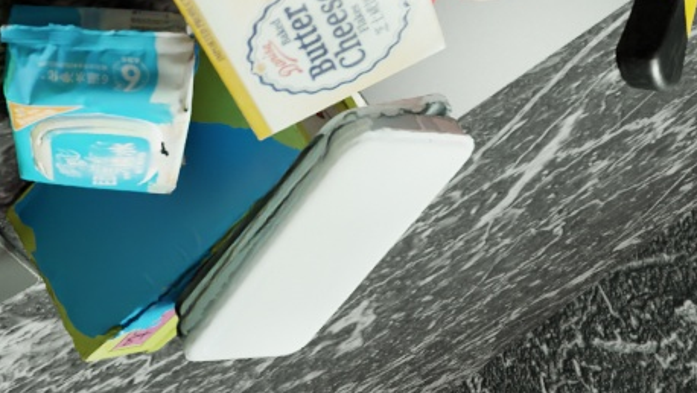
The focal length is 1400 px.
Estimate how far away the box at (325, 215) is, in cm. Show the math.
Edge pixels: (429, 98), (197, 362)
Physical span ≈ 19.4 cm
Span in the image = √((429 − 197)² + (362 − 98)²) = 351 px
Distance from the camera = focal length × physical span ÷ span in the image = 1400 × 19.4 ÷ 351 = 77.4 cm
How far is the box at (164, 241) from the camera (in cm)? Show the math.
Edge pixels: (59, 317), (321, 121)
Physical span ≈ 19.5 cm
Span in the image = √((321 − 59)² + (317 − 121)²) = 327 px
Distance from the camera = focal length × physical span ÷ span in the image = 1400 × 19.5 ÷ 327 = 83.5 cm
